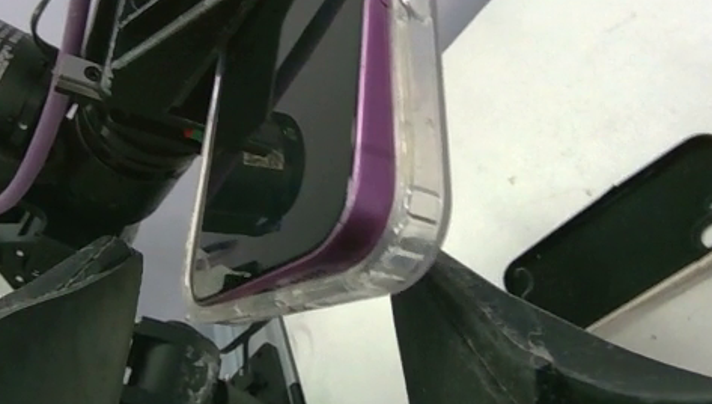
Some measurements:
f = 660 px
How far is the spot at pixel (x=377, y=367) to the spot at pixel (x=471, y=64)? (in cm) No need to be exact. Just the number. Answer: 31
the depth at the spot at pixel (x=410, y=348)? (in cm) No need to be exact. Just the number. Answer: 14
what's the real distance the spot at pixel (x=9, y=348) to the spot at pixel (x=663, y=128)
(in cm) No need to be exact. Just the number. Answer: 43
